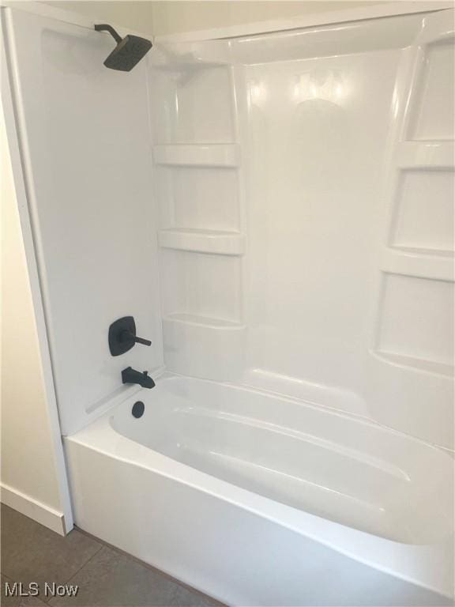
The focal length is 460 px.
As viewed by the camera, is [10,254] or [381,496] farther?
[381,496]

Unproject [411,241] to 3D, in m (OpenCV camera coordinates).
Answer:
(0.60, -0.20, 1.50)

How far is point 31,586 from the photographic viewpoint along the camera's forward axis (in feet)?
4.93

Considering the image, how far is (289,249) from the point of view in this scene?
171cm

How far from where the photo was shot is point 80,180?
148 centimetres

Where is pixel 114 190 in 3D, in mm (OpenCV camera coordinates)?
(-396, -399, 1619)

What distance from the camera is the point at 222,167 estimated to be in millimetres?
1704

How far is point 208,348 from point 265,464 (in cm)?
52

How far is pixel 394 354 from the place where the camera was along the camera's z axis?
5.32ft

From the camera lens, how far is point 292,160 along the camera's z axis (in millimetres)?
1608

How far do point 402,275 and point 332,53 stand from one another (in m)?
0.74

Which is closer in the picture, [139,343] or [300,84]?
[300,84]

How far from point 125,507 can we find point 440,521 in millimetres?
1007

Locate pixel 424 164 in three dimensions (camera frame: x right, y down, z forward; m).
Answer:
(0.60, -0.42, 1.39)

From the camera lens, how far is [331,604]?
1.21 meters

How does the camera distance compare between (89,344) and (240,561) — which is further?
(89,344)

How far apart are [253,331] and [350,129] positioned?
83 centimetres

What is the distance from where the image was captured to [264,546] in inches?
50.1

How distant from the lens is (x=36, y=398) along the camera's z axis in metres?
1.54

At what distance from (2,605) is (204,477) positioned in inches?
30.0

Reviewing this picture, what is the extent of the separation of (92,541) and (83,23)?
1.72m
